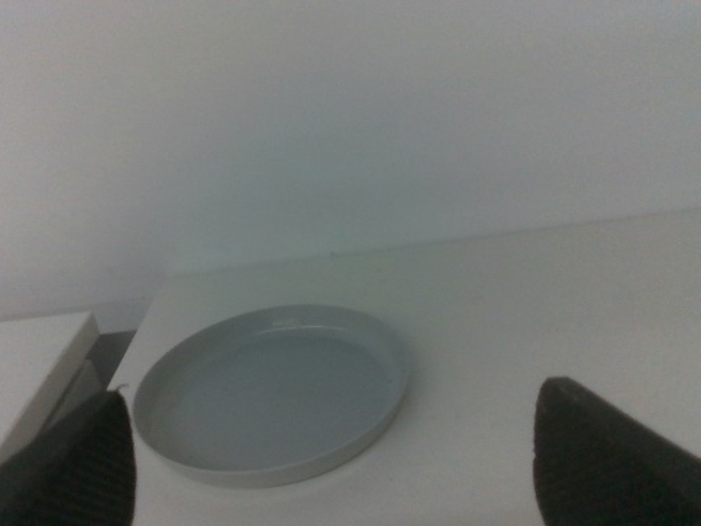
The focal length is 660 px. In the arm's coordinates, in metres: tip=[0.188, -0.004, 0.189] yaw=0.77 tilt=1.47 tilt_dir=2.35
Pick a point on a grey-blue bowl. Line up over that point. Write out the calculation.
Grey-blue bowl: at (270, 387)
Spot straight below the gripper: below the picture
Gap right in the picture: about -0.060 m
Gap up in the picture: about 0.300 m
Picture right, in the arm's axes = (cos(yaw), sin(yaw)) = (cos(0.77), sin(0.77)) = (0.718, 0.696)
Picture up, in the arm's axes = (-sin(yaw), cos(yaw)) = (-0.696, 0.718)
Move = gap right * picture right + gap up * picture up = -0.060 * (0.718, 0.696) + 0.300 * (-0.696, 0.718) = (-0.252, 0.174) m
Target = tip + move = (0.188, -0.004) + (-0.252, 0.174) = (-0.064, 0.170) m
Distance to move = sqrt((-0.252)^2 + 0.174^2) = 0.306 m
Lined up to begin with (within 0.02 m)? 0.306 >= 0.02, so no
